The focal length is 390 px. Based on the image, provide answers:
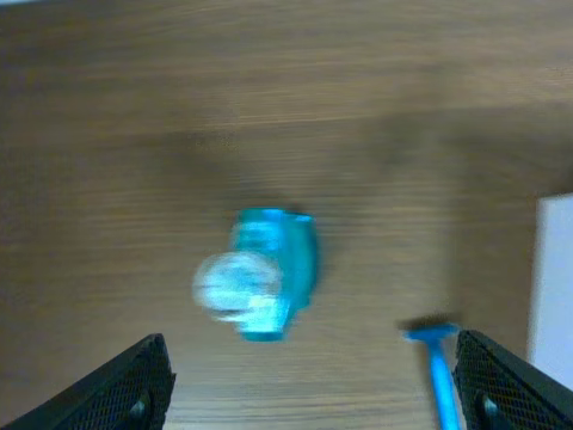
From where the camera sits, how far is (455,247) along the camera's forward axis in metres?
0.320

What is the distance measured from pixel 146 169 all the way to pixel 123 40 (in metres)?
0.131

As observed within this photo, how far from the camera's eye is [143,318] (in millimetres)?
375

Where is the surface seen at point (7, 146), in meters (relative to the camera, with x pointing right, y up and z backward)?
(-0.281, 0.070, -0.413)

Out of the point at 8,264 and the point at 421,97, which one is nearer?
the point at 421,97

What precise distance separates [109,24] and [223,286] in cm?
34.4

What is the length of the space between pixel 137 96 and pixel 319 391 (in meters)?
0.324

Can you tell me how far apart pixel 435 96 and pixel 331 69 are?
0.313 feet

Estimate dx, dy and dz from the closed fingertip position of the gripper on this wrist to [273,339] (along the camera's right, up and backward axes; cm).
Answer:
(-1.4, -3.9, -13.3)

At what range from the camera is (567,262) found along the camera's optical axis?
0.259 metres

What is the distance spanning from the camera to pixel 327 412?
1.104 ft

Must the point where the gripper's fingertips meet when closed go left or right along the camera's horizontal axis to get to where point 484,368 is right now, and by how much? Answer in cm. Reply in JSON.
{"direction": "right", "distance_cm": 3.5}

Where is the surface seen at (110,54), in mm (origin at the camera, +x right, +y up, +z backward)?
(-173, 158, -395)

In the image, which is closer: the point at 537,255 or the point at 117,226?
the point at 537,255

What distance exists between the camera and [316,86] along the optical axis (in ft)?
1.152

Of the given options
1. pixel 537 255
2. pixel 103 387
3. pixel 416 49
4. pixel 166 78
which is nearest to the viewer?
pixel 103 387

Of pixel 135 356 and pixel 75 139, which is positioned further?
pixel 75 139

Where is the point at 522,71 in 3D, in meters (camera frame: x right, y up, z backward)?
(0.202, 0.124, -0.315)

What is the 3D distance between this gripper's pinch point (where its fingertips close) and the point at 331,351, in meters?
0.260

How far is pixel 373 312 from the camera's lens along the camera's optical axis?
33.2 cm

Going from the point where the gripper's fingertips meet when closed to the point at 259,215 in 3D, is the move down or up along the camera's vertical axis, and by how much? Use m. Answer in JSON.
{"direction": "up", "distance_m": 0.034}

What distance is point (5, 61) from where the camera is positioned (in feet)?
1.371

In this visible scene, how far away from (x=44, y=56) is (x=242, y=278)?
374 mm

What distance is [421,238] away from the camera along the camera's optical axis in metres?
0.326

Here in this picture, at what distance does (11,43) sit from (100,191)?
18.6 centimetres

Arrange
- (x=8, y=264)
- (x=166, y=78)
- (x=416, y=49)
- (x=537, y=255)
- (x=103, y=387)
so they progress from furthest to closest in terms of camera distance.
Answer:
(x=8, y=264) → (x=166, y=78) → (x=416, y=49) → (x=537, y=255) → (x=103, y=387)

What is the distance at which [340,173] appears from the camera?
34.3cm
